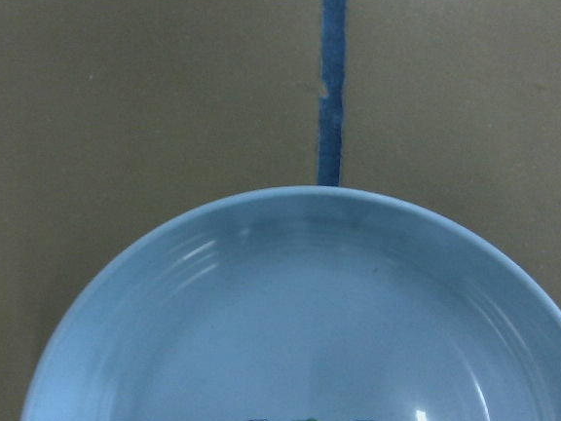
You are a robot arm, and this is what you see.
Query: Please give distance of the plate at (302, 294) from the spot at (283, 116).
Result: About 2.7 in apart.
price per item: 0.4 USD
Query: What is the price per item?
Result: 0.4 USD
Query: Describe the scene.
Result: A smooth, light blue round dish fills the lower part of the view, with part of it cut off by the frame. Behind it is a plain brownish-grey surface with a strip of darker blue tape or a painted line running up to the top edge.
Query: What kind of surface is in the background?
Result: It is a plain, dull brownish-grey surface.
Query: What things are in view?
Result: A light blue round dish and a dark blue strip on a brownish-grey surface are in view.
